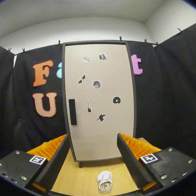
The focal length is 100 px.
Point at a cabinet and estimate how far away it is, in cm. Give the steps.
Pixel: (99, 101)
Edges: (65, 103), (134, 99)
Size in the image = sqrt((134 - 65)^2 + (103 - 99)^2) = 69 px
Real size: about 34.4 cm
Distance from the camera = focal length * real size / size in the image = 100 * 34.4 / 69 = 49.9 cm
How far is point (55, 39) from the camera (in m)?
1.111
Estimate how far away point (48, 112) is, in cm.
101.7
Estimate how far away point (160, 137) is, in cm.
104.7
